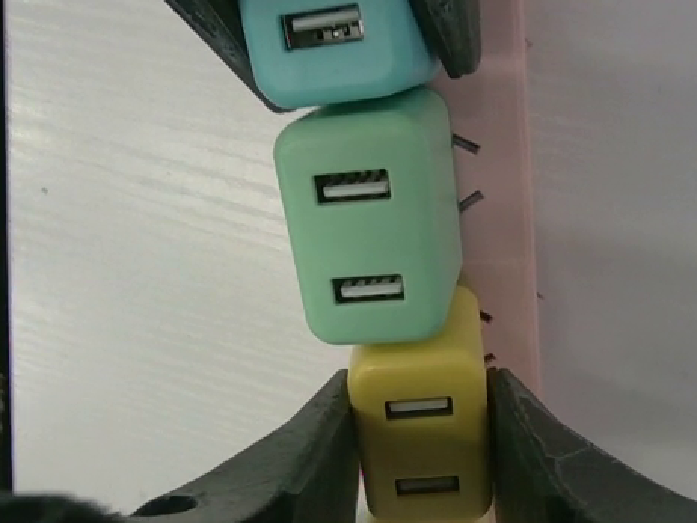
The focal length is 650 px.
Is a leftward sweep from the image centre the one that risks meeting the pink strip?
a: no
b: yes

a

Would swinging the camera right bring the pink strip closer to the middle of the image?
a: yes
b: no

a

